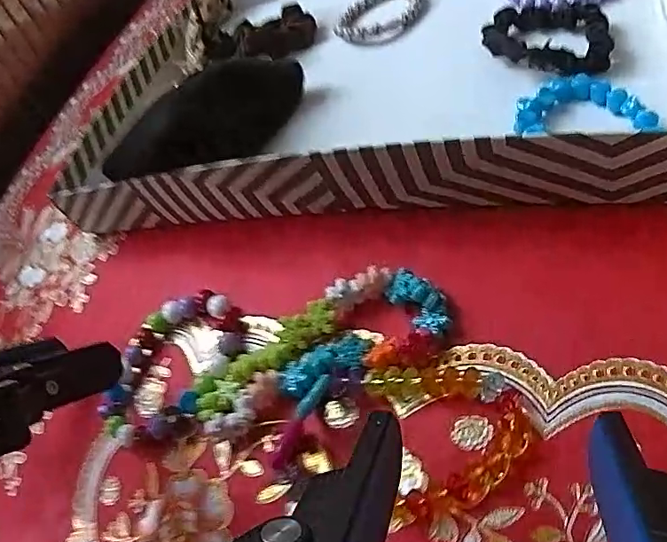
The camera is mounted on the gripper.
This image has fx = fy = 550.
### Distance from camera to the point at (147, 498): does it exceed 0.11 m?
yes

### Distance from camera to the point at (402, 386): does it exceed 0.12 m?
yes

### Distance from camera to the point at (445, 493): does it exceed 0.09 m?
yes

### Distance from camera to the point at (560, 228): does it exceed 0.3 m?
no

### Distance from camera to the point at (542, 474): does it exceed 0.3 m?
no

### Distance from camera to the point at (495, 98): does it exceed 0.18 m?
yes

